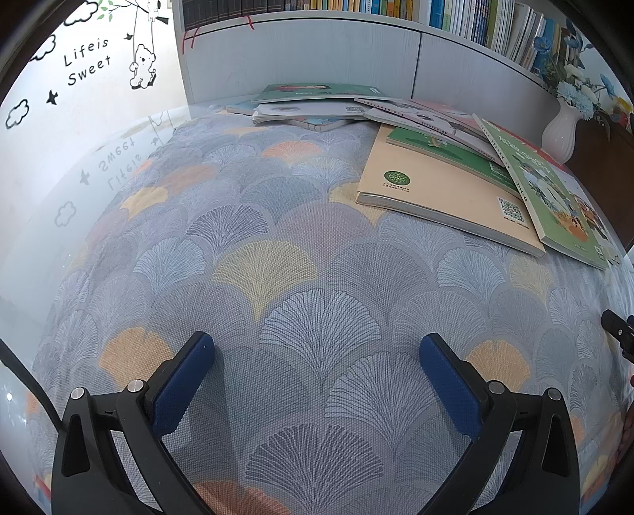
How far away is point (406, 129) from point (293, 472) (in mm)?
313

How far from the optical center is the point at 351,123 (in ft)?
0.845

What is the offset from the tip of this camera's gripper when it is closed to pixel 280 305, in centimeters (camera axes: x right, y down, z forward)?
(-1.7, -1.5, -1.0)

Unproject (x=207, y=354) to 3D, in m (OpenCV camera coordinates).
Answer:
(-0.048, 0.041, 0.098)

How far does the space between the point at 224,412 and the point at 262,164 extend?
0.189 m

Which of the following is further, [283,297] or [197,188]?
[197,188]

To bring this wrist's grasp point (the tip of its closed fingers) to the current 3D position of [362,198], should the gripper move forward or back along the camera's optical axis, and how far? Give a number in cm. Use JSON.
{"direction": "forward", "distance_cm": 3.4}

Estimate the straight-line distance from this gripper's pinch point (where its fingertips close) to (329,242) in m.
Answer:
0.051

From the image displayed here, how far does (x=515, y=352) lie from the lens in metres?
0.100

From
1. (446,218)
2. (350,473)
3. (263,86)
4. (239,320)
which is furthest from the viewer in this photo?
(263,86)

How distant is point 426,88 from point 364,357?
1.725 ft

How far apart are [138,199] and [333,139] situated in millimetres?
203

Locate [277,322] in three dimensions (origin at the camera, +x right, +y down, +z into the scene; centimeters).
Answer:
(-1.8, 2.8, 11.5)

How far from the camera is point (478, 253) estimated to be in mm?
141

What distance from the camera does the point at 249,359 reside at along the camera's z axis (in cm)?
10.4

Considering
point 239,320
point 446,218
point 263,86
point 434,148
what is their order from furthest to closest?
point 263,86 > point 434,148 > point 446,218 > point 239,320

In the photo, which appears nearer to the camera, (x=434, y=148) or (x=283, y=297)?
(x=283, y=297)

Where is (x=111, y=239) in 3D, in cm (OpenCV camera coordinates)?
(-16.9, -2.1, 15.0)

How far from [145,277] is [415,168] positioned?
22.2cm

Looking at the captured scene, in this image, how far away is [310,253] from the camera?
0.458ft

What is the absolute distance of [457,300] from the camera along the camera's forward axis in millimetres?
121

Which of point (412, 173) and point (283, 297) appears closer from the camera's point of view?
point (283, 297)

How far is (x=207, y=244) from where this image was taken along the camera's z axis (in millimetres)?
144

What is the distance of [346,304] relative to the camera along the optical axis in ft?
0.397

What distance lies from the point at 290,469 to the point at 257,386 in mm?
41

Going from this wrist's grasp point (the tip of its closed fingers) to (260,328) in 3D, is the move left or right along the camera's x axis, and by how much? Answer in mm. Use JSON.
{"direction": "left", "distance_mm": 26}

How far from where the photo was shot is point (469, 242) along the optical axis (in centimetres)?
14.7
